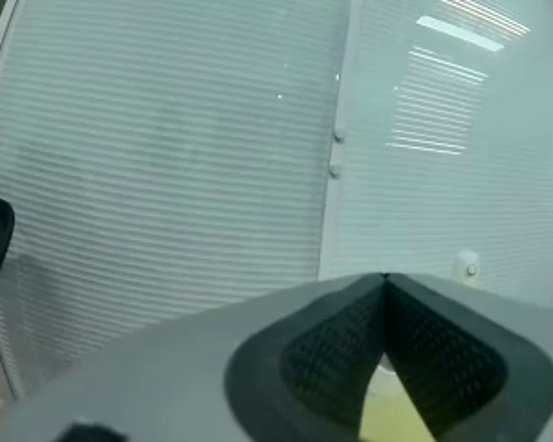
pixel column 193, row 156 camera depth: 0.687 m
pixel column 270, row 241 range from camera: 0.732 m
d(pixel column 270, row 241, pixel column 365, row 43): 0.590 m
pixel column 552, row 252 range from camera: 0.761 m
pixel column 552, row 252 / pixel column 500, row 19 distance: 0.967 m
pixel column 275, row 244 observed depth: 0.734 m
